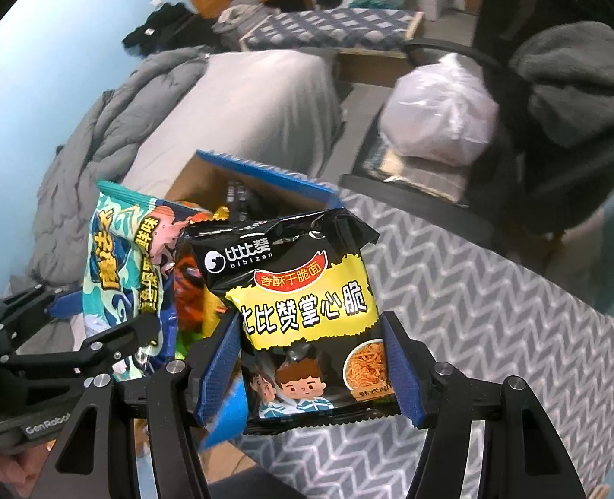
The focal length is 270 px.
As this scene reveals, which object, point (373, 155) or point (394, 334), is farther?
point (373, 155)

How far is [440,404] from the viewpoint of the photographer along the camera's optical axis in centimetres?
5.9

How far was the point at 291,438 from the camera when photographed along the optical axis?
0.268 meters

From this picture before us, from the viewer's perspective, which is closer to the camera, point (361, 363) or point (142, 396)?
point (142, 396)

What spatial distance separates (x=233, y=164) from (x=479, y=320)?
339 millimetres

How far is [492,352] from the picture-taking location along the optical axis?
0.763ft

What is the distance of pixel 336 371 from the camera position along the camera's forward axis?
0.102 m

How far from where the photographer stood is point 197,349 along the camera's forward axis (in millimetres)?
86

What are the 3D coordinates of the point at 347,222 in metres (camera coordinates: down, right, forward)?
(-0.012, 0.018, 0.117)

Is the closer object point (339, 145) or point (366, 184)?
point (366, 184)

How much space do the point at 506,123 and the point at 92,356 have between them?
34.41 inches

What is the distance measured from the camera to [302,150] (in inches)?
42.31

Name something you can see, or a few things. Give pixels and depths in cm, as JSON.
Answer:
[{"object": "black noodle-snack bag", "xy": [295, 311], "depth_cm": 11.0}, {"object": "cardboard box", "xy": [200, 181], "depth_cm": 34.8}]

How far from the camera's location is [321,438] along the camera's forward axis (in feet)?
0.850

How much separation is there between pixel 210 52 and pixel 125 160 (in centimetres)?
83.5

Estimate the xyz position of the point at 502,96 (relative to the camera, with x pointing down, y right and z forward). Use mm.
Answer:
(-414, 527, 485)

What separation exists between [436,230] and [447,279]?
6.3 centimetres

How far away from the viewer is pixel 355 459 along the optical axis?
9.37 inches
